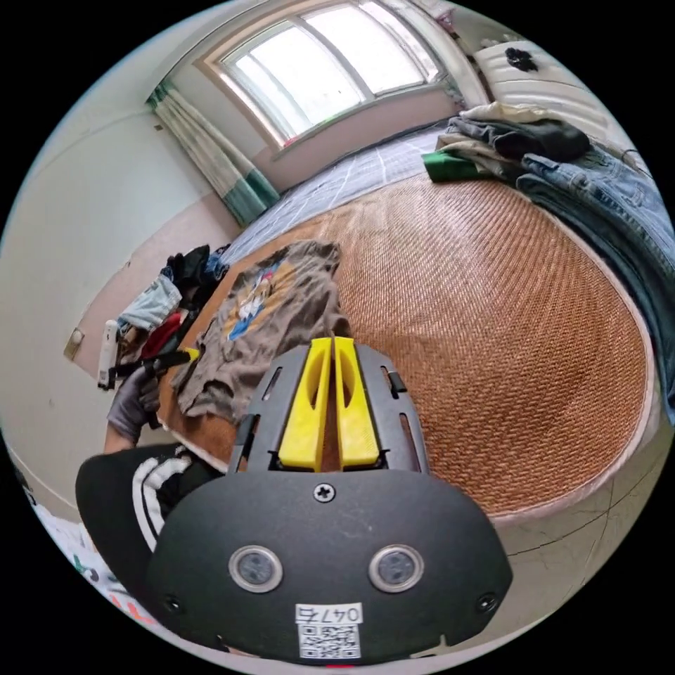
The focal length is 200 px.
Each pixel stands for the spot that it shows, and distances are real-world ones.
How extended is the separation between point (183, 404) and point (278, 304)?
1.081 ft

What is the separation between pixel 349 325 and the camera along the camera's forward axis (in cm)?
26.4

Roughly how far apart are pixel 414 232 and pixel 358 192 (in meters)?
0.502

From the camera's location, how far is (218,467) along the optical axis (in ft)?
0.824

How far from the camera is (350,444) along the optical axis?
65 millimetres

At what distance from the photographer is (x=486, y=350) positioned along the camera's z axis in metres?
0.156

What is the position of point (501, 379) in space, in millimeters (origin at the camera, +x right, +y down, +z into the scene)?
(144, 30, 136)

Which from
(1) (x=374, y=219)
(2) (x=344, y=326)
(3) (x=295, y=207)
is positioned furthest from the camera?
(3) (x=295, y=207)

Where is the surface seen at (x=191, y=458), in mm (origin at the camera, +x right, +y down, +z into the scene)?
(-305, 236, 302)

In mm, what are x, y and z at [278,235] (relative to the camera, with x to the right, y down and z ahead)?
(-265, -484, 772)

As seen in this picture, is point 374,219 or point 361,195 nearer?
point 374,219

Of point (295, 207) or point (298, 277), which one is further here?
point (295, 207)

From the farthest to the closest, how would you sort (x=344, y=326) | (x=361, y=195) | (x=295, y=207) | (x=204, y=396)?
(x=295, y=207)
(x=361, y=195)
(x=204, y=396)
(x=344, y=326)

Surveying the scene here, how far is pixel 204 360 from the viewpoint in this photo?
43.4cm

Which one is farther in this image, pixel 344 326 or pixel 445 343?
pixel 344 326

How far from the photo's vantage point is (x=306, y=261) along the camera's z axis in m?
0.438

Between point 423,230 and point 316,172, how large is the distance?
2.285 m

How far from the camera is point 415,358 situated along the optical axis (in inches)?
7.64

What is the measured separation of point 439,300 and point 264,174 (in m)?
2.717

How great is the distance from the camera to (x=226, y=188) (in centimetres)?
171.2

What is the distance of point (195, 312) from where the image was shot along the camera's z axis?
787 millimetres

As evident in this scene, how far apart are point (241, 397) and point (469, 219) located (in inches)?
19.18

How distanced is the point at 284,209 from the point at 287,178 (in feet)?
3.779
